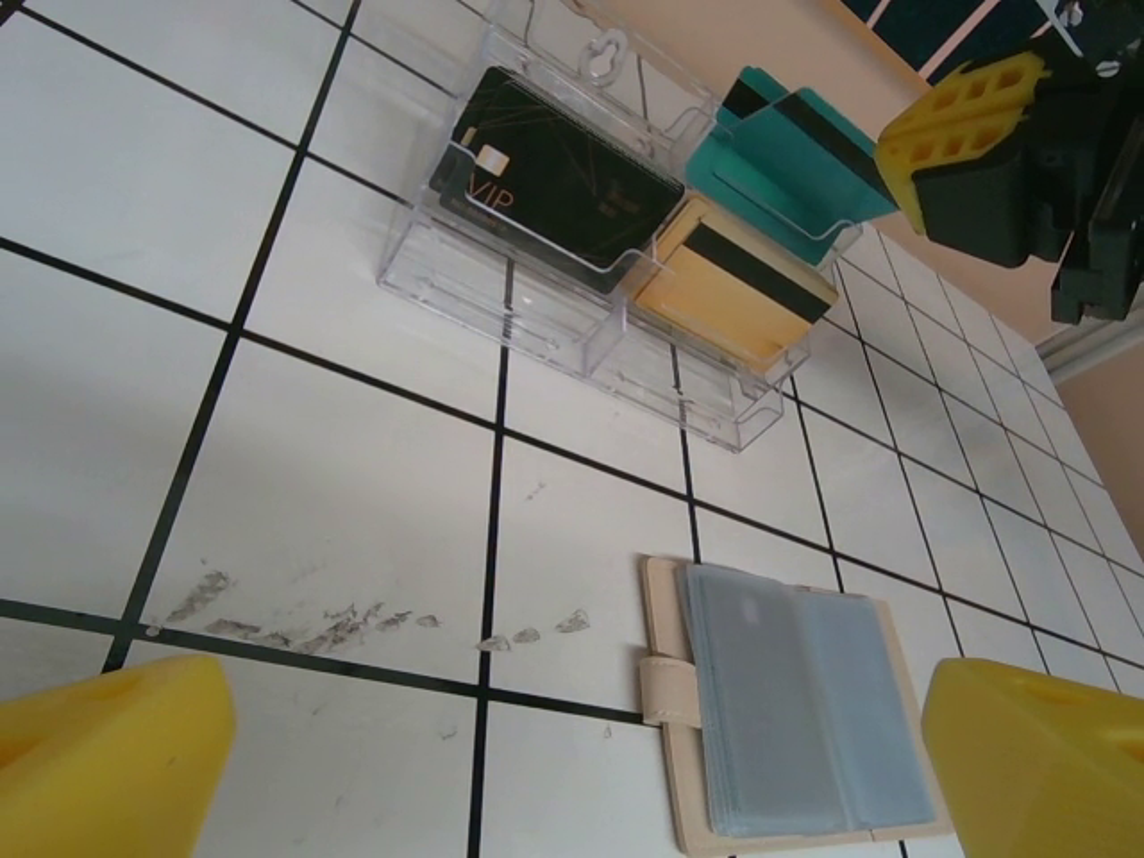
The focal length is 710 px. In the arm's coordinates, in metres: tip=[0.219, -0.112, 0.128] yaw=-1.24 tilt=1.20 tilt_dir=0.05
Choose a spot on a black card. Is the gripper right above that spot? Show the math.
Black card: at (563, 179)
Spot straight below the gripper: (290, 811)
Gap right in the image ~ 0.034 m
Gap up in the image ~ 0.217 m
Image right, in the arm's axes = (cos(yaw), sin(yaw)) = (cos(-1.24), sin(-1.24)) = (0.325, -0.946)
Image up, in the arm's axes = (-sin(yaw), cos(yaw)) = (0.946, 0.325)
Move = gap right * image right + gap up * image up = 0.034 * (0.325, -0.946) + 0.217 * (0.946, 0.325) = (0.216, 0.038) m
Goal = tip + move = (0.219, -0.112) + (0.216, 0.038) = (0.435, -0.074) m
Length of the move = sqrt(0.216**2 + 0.038**2) = 0.219 m
Lined up (within 0.02 m)? 0.219 >= 0.02, so no
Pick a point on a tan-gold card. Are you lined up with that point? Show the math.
Tan-gold card: at (735, 286)
Spot straight below the gripper: (290, 811)
Gap right in the image ~ 0.130 m
Gap up in the image ~ 0.218 m
Image right, in the arm's axes = (cos(yaw), sin(yaw)) = (cos(-1.24), sin(-1.24)) = (0.325, -0.946)
Image up, in the arm's axes = (-sin(yaw), cos(yaw)) = (0.946, 0.325)
Move = gap right * image right + gap up * image up = 0.130 * (0.325, -0.946) + 0.218 * (0.946, 0.325) = (0.248, -0.052) m
Goal = tip + move = (0.219, -0.112) + (0.248, -0.052) = (0.467, -0.164) m
Length of the move = sqrt(0.248**2 + (-0.052)**2) = 0.253 m
Lined up (within 0.02 m)? 0.253 >= 0.02, so no
